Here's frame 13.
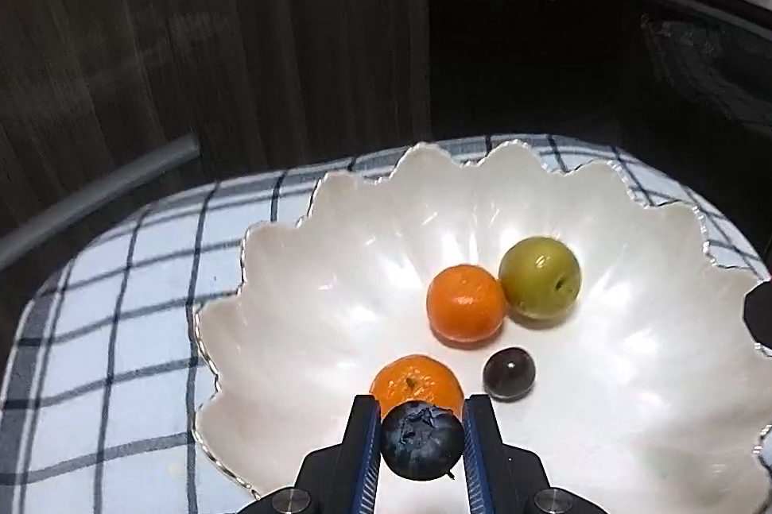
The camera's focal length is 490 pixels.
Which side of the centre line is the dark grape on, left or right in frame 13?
right
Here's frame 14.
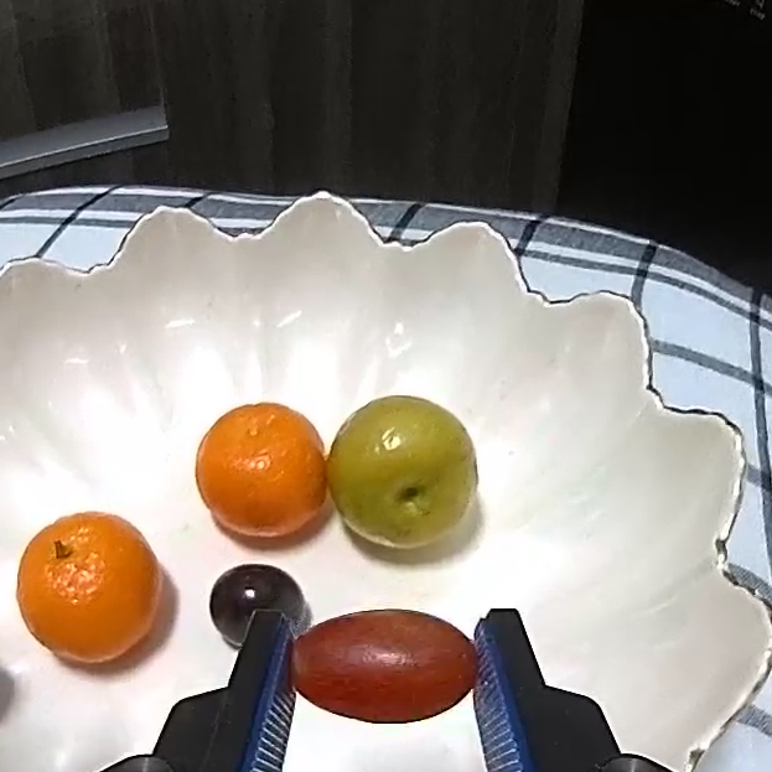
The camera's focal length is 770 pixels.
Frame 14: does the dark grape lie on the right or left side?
left
